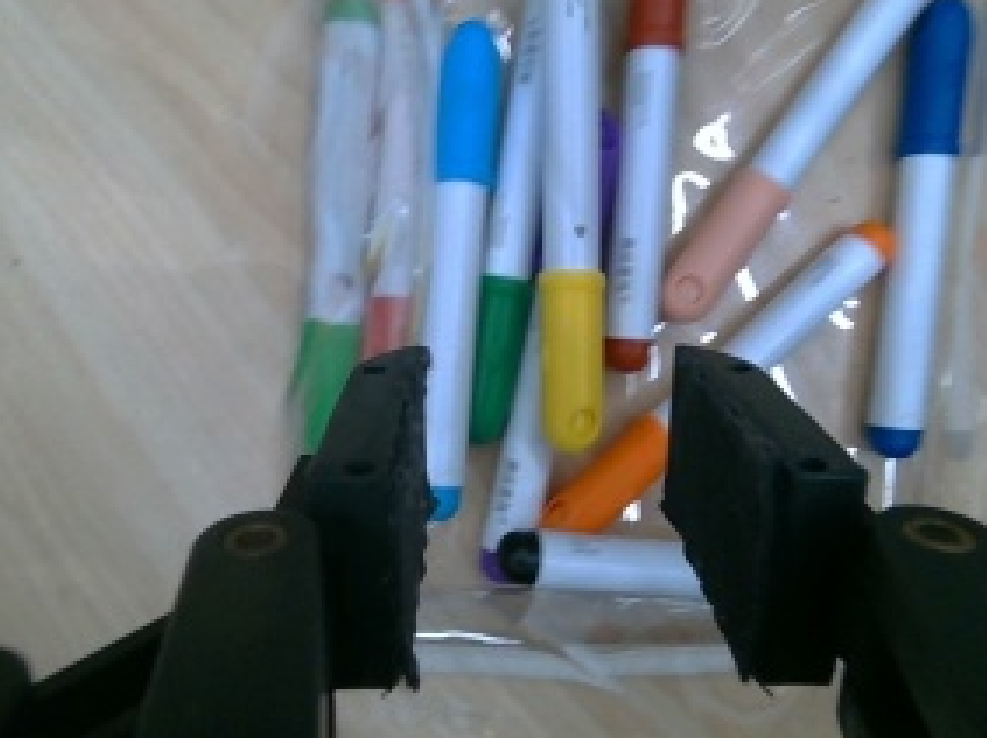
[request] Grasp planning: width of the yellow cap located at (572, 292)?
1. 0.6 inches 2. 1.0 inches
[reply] 1. 0.6 inches
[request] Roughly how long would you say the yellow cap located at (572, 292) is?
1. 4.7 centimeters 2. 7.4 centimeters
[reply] 1. 4.7 centimeters
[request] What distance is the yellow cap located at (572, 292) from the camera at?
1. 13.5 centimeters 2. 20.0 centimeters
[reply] 2. 20.0 centimeters
